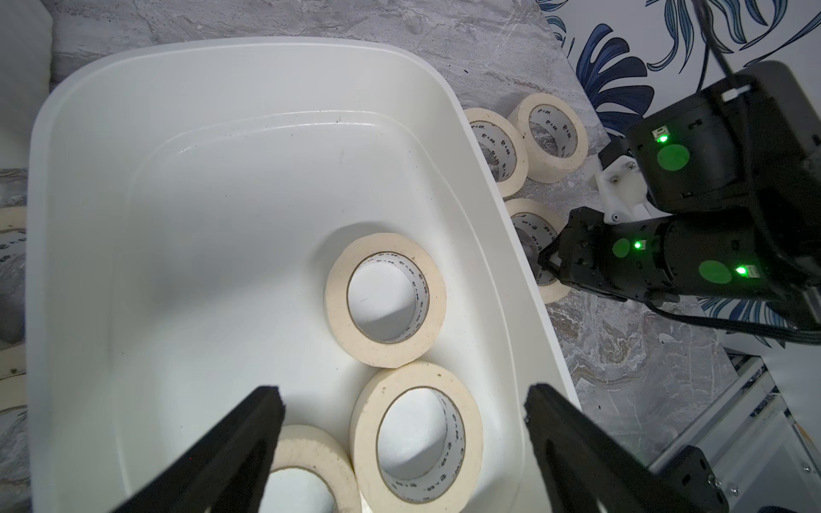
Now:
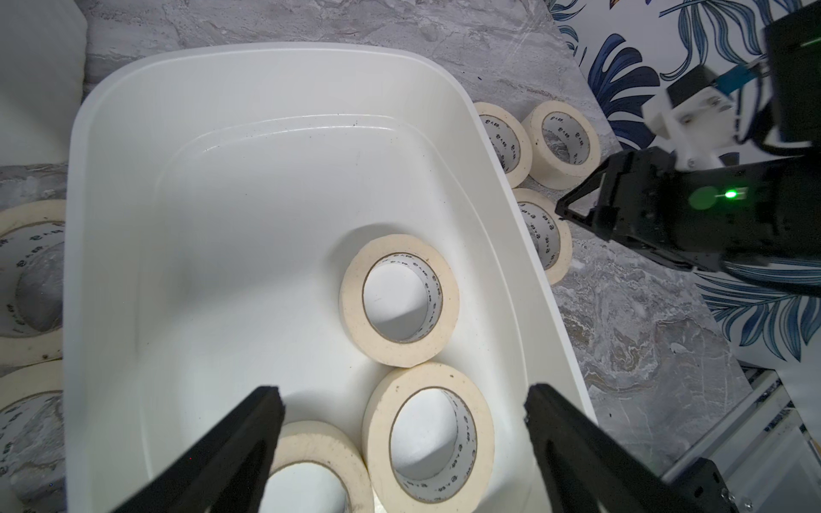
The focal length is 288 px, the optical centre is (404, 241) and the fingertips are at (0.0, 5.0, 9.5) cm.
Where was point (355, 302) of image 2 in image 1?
[339, 303]
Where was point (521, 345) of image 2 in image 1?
[509, 342]
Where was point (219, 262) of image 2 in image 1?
[197, 266]
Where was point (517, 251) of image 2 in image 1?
[503, 249]
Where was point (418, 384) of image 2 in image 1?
[405, 384]
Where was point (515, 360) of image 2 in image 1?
[504, 357]
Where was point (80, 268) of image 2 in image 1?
[43, 277]
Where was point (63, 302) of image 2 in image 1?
[25, 313]
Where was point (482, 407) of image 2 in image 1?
[471, 405]
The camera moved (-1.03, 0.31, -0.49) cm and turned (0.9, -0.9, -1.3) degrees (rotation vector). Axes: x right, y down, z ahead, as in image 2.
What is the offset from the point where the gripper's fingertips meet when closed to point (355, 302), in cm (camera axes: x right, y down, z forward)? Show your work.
Match in image 1: (339, 303)
Lens distortion: small
Without the rotation = (339, 303) rotated by (-0.9, 0.9, 1.3) degrees = (342, 306)
Parallax in x = 342 − 355 = -13 px
Pixels from centre = 342 − 404 = -62 px
Depth = (focal length × move right − pixels from centre × move ahead) ÷ parallax = (288 × (-1.03) − (-62) × (-0.49)) ÷ (-13) = (-296.64 − 30.38) ÷ (-13) = -327.02 ÷ (-13) = 25.2 cm
Right of the camera ≈ -4.3 cm
Down from the camera ≈ 5.0 cm
From the fingertips = (right, down, depth) − fingertips = (-4.3, 5.0, 25.2) − (0.0, 5.0, 9.5) = (-4.3, 0.0, 15.7) cm
Would closing now pinch that exact spot? no
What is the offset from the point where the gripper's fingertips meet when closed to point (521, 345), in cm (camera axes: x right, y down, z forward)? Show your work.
Match in image 1: (509, 342)
Lens distortion: small
Without the rotation = (509, 342) rotated by (-0.9, 0.9, 1.3) degrees = (512, 350)
Parallax in x = 512 − 521 = -9 px, too small to triangulate
Depth by eye ≈ 28.9 cm
Right of the camera ≈ 11.8 cm
Down from the camera ≈ 9.8 cm
From the fingertips = (right, down, depth) − fingertips = (11.8, 9.8, 28.9) − (0.0, 5.0, 9.5) = (11.8, 4.8, 19.4) cm
Would closing now pinch that exact spot? no
